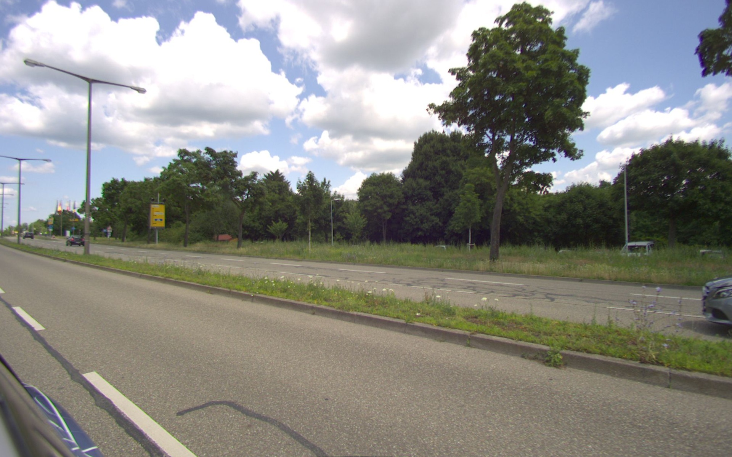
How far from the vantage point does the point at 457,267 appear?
18.9m

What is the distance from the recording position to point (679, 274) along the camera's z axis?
1352 cm

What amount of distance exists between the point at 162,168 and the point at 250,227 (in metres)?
32.0

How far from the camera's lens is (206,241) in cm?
5645

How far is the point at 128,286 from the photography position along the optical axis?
1127 cm

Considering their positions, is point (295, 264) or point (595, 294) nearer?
point (595, 294)

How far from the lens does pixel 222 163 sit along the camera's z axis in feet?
115

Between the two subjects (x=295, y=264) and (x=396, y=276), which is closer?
(x=396, y=276)

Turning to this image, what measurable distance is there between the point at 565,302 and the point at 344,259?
1591 cm

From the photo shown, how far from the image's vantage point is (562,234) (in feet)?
125

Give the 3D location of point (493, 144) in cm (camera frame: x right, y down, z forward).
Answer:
(674, -405, 1925)

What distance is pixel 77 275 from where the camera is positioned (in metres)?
14.7

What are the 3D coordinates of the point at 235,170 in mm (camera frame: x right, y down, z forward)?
(-11838, -5230, 36124)

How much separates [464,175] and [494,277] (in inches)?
1224

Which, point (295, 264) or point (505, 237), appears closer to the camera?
point (295, 264)

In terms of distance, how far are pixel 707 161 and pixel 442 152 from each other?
82.7ft

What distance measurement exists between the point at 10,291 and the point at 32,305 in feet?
12.1

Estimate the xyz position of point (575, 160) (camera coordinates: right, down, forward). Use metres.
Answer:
(10.42, -3.14, 18.45)

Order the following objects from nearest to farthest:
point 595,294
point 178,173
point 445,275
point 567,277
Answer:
1. point 595,294
2. point 567,277
3. point 445,275
4. point 178,173

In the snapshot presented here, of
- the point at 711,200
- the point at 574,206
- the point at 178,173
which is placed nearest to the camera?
the point at 711,200

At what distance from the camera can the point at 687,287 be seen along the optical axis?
41.3ft

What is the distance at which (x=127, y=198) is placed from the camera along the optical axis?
163 ft

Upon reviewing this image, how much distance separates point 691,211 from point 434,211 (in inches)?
892
